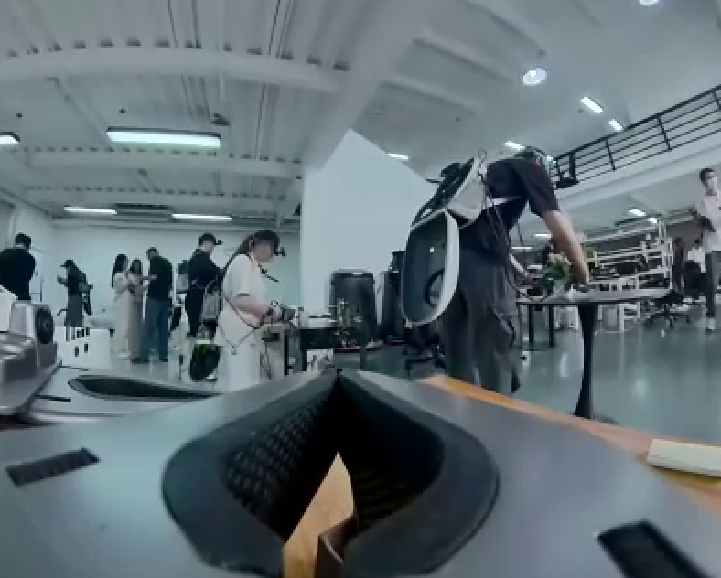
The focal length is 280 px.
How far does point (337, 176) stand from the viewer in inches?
141.24

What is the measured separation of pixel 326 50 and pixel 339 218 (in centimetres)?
219.4

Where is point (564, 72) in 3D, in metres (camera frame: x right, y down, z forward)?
(4.430, -4.302, 3.949)

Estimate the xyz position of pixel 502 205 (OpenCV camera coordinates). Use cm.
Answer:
(59.6, -32.9, 104.8)

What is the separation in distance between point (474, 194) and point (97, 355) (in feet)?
12.908

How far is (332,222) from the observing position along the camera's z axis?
3522 millimetres

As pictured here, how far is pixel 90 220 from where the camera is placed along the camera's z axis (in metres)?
3.778

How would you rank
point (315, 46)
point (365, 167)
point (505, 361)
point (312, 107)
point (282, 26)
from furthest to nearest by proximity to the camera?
point (365, 167) → point (312, 107) → point (315, 46) → point (282, 26) → point (505, 361)

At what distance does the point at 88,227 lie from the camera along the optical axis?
3.764m

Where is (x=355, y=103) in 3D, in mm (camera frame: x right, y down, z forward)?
(-23, -1516, 1939)

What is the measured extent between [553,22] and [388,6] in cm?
520.0

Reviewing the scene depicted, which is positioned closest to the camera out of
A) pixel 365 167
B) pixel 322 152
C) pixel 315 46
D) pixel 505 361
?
pixel 505 361

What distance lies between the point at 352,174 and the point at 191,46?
2.712 meters

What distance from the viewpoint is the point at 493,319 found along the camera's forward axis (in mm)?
1065

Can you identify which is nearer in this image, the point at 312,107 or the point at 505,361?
the point at 505,361

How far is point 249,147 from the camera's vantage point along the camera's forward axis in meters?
2.912

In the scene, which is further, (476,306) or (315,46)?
(315,46)

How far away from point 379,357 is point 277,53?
10.349 feet

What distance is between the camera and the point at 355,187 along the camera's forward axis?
12.528 ft

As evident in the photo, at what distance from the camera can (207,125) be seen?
237.7 cm

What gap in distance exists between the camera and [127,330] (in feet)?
11.229

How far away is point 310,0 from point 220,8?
0.594 m

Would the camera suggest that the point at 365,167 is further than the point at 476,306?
Yes
